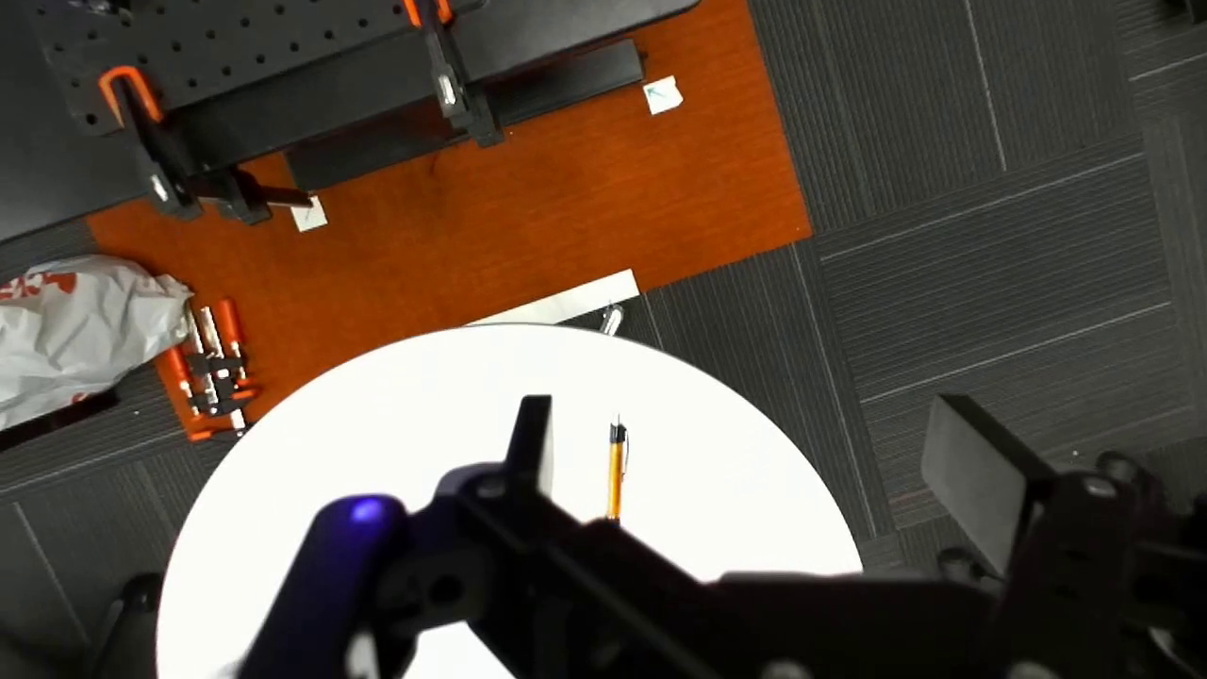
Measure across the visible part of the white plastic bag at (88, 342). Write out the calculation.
Real span ≈ 21.6 cm
Edges: (59, 261), (106, 389)
Span in pixels = √((106 − 59)² + (389 − 261)²) = 136 px
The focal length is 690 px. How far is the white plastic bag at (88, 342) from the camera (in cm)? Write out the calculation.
Distance from the camera = focal length × real span / span in pixels = 690 × 21.6 / 136 = 109.6 cm
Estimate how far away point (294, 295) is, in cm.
125.8
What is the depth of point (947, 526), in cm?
144.5
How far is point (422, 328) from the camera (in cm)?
128.2
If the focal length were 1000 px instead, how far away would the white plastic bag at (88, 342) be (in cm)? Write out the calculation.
Distance from the camera = focal length × real span / span in pixels = 1000 × 21.6 / 136 = 158.8 cm
